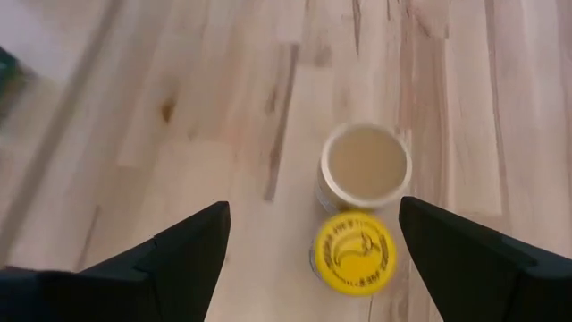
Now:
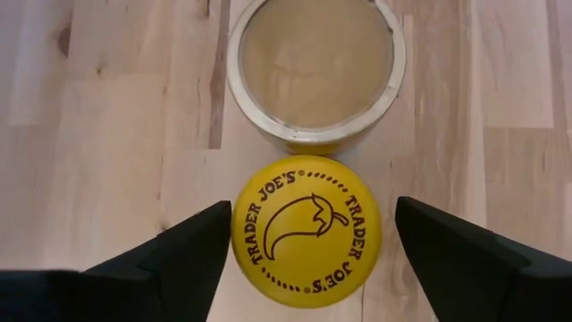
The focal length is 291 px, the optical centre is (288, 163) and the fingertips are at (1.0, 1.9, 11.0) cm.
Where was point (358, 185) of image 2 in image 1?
[386, 231]
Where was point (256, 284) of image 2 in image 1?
[326, 279]
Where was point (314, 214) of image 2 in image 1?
[362, 244]
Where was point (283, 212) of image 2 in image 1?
[345, 240]
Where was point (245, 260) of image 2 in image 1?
[322, 264]
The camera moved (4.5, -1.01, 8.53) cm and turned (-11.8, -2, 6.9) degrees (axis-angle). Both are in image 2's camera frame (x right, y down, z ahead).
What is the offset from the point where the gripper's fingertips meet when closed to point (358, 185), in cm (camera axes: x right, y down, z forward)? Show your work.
Same point in image 1: (386, 231)
Lens distortion: small
Without the rotation = (386, 231) rotated by (11.8, 2, -6.9) degrees = (399, 158)
Parallax in x = 399 - 358 = 41 px
Pixels from centre = 399 - 288 = 111 px
Depth = (focal length × move right - pixels from centre × move ahead) / parallax = (291 × 4.5 - 111 × 8.53) / 41 = (1309.5 - 946.83) / 41 = 362.67 / 41 = 8.8 cm
Right of the camera = (x - centre x) × depth / focal length = (358 - 288) × 8.8 / 291 = 2.1 cm
Down from the camera = (y - centre y) × depth / focal length = (185 - 163) × 8.8 / 291 = 0.7 cm
Offset = (right, down, depth) - fingertips = (2.1, 0.7, 8.8) - (1.0, 1.9, 11.0) = (1.1, -1.2, -2.2) cm
Between the fingers? no
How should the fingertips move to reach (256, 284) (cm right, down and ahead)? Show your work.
Same point in image 1: (326, 279)
Lens distortion: small
Without the rotation = (326, 279) rotated by (11.8, 2, -6.9) degrees = (343, 209)
Parallax in x = 343 - 256 = 87 px
Pixels from centre = 343 - 288 = 55 px
Depth = (focal length × move right - pixels from centre × move ahead) / parallax = (291 × 4.5 - 55 × 8.53) / 87 = (1309.5 - 469.15) / 87 = 840.35 / 87 = 9.7 cm
Right of the camera = (x - centre x) × depth / focal length = (256 - 288) × 9.7 / 291 = -1.1 cm
Down from the camera = (y - centre y) × depth / focal length = (284 - 163) × 9.7 / 291 = 4.0 cm
Offset = (right, down, depth) - fingertips = (-1.1, 4.0, 9.7) - (1.0, 1.9, 11.0) = (-2.1, 2.1, -1.3) cm
Between the fingers? maybe
